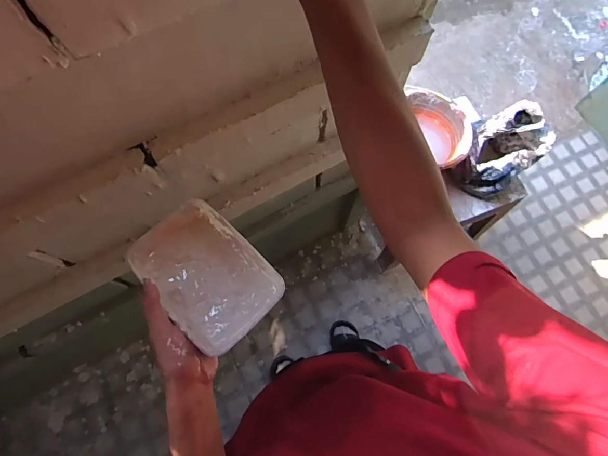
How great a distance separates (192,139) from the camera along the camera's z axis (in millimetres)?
561

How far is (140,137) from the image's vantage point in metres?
0.54

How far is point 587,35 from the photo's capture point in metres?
2.00

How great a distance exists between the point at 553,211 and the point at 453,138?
0.86 m

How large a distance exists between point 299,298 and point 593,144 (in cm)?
159.3

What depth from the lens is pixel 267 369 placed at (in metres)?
1.47

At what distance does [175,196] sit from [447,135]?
2.965 feet

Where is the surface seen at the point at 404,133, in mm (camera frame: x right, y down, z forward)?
(84, -79, 303)

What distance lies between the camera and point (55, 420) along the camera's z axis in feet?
4.47

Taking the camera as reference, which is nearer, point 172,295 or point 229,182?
point 172,295

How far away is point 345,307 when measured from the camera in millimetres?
1551

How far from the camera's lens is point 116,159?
0.54 meters

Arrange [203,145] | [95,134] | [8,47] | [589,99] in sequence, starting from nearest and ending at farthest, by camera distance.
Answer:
1. [8,47]
2. [95,134]
3. [203,145]
4. [589,99]

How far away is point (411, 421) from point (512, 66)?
86.09 inches

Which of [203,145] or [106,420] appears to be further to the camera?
[106,420]

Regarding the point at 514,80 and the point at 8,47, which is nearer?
the point at 8,47

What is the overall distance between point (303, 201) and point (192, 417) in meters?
0.78

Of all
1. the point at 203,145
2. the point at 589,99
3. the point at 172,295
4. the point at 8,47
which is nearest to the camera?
the point at 8,47

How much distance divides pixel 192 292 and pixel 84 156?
10.07 inches

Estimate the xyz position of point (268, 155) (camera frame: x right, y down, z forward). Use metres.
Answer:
(-0.081, -0.167, 0.831)

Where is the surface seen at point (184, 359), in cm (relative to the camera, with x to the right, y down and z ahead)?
(-12.2, 13.4, 37.1)

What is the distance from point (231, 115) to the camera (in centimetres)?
57.0

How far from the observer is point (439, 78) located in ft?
6.43
